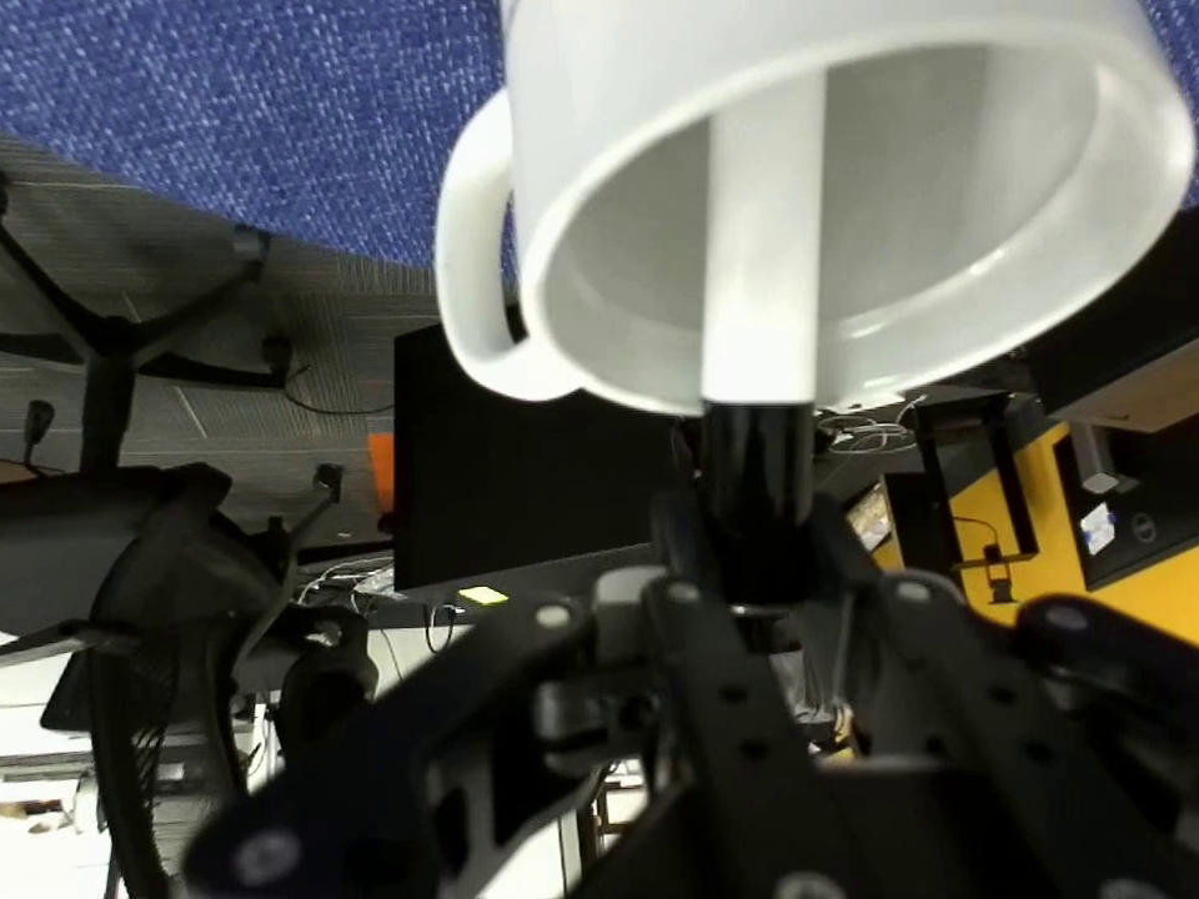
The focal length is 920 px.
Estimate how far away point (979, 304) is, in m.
0.153
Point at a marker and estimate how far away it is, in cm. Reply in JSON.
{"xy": [763, 249], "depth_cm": 14.0}
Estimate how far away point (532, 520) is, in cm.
158.5
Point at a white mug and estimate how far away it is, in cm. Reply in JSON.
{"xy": [643, 76], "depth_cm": 10.2}
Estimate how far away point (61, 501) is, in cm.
122.5
